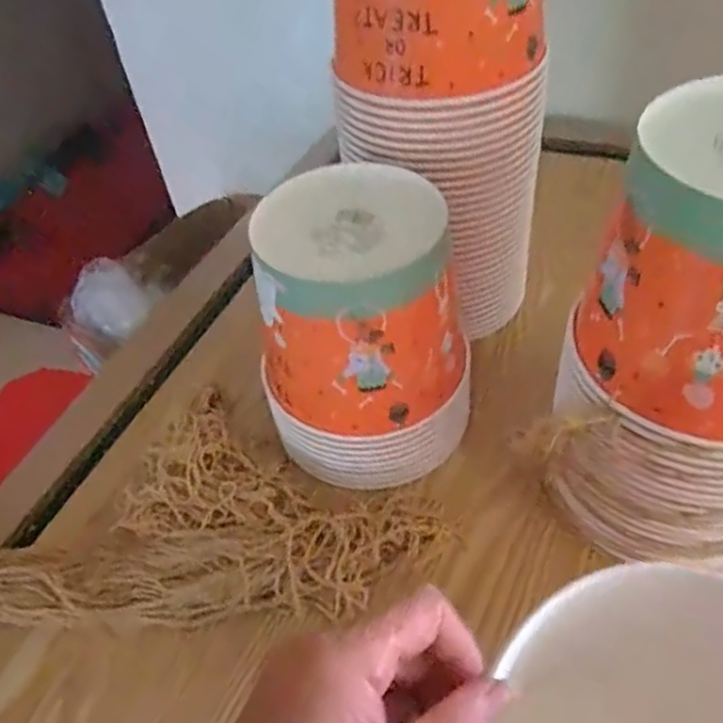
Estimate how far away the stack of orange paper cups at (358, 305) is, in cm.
47.6
